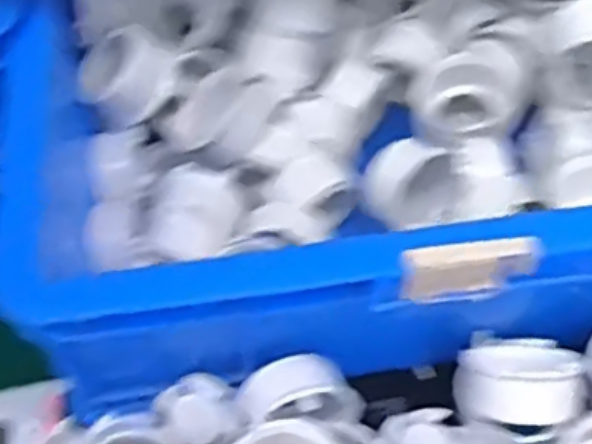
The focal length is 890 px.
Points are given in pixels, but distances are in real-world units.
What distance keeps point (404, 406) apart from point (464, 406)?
1.35 inches

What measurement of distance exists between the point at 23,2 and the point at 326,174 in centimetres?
17.9

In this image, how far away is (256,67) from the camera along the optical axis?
20.89 inches

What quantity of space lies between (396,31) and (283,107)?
0.097 m

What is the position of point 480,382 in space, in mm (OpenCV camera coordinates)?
(87, 76, 417)

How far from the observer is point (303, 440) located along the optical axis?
39.5 centimetres

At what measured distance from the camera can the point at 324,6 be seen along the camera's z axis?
54.6 cm

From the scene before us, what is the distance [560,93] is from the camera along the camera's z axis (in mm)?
542

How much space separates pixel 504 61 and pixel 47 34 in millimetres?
254

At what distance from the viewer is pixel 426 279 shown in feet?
1.180

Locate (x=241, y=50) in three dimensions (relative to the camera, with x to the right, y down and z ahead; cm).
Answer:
(-3.2, -10.0, 53.1)

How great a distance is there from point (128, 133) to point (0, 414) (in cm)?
17.0

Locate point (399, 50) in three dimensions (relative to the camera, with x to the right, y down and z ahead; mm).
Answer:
(63, -104, 558)

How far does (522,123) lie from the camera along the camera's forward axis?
0.531 metres

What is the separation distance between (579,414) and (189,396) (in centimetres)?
18.4

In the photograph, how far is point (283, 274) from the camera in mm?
367

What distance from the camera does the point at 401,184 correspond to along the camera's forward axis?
486mm

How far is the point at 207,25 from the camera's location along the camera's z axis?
0.524 m
